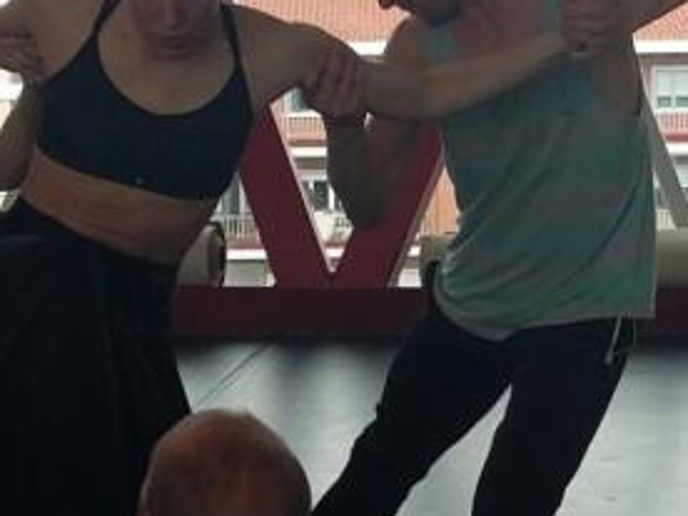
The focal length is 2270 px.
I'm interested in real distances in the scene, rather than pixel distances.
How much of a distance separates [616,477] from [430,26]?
2746 millimetres

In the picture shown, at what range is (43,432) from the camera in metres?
3.08

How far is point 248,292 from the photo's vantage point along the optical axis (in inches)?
350

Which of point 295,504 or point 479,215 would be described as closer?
point 295,504

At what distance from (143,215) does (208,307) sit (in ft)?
18.4

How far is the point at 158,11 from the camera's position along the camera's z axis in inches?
125

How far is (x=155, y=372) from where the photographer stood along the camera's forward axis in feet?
10.6

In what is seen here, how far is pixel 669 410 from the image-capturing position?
7169 millimetres

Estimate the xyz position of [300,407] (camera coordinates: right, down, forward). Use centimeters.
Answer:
(-14, 48, 728)

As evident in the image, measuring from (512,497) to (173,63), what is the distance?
83 centimetres

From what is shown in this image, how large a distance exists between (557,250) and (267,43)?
22.3 inches

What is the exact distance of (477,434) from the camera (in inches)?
266

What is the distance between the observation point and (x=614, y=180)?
3.58 m

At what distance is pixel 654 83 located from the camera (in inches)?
385

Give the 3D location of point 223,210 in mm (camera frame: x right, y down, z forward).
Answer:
(-514, -204, 9912)

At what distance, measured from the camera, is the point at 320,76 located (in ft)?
11.1

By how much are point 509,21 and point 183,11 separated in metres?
0.66

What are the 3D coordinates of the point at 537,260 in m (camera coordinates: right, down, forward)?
(0.30, 0.00, 3.57)

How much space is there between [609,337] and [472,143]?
1.28ft
